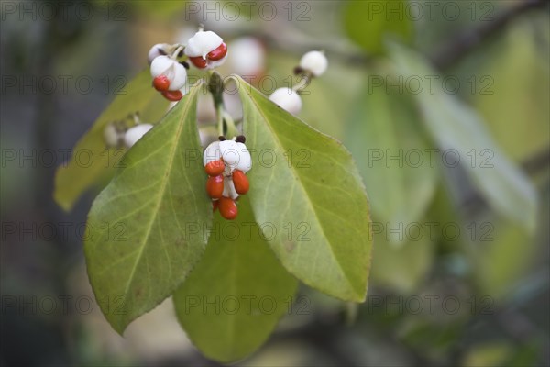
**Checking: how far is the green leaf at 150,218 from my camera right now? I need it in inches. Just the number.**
10

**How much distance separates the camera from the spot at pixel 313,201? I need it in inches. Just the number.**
10

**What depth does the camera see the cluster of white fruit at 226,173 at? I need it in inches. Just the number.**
10

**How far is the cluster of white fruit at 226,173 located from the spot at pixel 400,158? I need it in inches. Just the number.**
5

